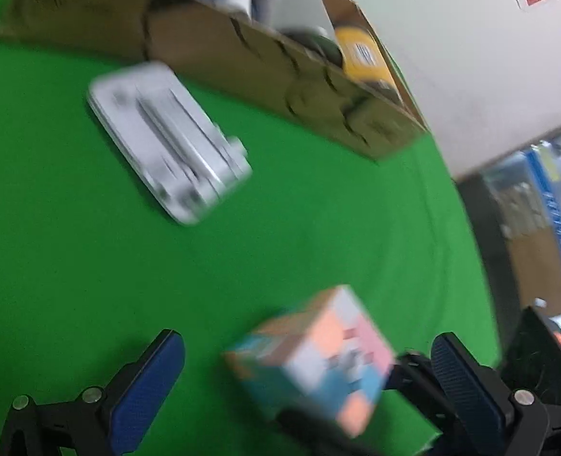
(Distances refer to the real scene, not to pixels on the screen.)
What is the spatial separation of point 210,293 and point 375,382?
9.8 centimetres

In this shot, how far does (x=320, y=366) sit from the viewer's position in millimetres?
119

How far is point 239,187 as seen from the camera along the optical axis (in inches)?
7.32

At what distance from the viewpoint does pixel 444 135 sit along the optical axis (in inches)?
57.59

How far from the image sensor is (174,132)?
14.0 centimetres

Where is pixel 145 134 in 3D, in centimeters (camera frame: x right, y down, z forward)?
(-7.0, -4.8, 13.5)

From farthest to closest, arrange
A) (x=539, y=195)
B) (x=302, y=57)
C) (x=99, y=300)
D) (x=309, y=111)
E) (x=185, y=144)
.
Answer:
(x=539, y=195), (x=309, y=111), (x=302, y=57), (x=185, y=144), (x=99, y=300)

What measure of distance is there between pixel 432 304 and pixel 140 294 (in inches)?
11.98

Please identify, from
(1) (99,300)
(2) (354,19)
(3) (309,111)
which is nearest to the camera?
(1) (99,300)

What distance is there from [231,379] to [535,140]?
233.4 centimetres

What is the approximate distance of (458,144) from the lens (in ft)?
5.059

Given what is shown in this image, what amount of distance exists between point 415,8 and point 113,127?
43.31 inches

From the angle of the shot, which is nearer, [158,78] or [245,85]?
[158,78]

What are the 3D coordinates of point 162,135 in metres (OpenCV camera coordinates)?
(-0.062, -0.048, 0.140)

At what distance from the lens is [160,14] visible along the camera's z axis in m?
0.123

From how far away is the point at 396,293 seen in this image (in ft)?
0.849

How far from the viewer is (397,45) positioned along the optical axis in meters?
0.919

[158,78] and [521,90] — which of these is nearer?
[158,78]

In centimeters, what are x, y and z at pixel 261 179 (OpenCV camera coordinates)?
(-1.3, -3.3, 20.1)

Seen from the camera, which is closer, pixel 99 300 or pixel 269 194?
pixel 99 300

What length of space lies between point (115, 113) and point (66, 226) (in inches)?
2.44

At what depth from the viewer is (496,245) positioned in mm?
1685

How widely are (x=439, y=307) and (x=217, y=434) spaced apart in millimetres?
299
